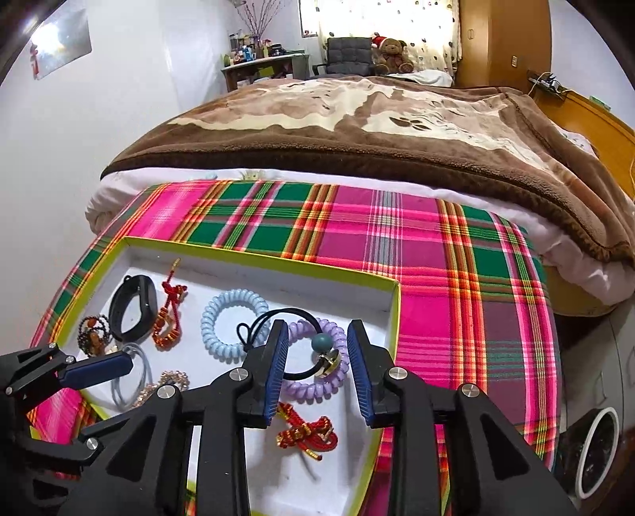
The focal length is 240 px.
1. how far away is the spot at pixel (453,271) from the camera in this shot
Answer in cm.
17.8
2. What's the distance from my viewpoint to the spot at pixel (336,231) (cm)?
21.9
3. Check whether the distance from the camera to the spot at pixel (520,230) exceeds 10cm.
yes
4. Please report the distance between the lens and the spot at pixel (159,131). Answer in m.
0.591
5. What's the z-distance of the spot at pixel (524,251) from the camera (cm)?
17.9
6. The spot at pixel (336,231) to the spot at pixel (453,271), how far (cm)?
10.8
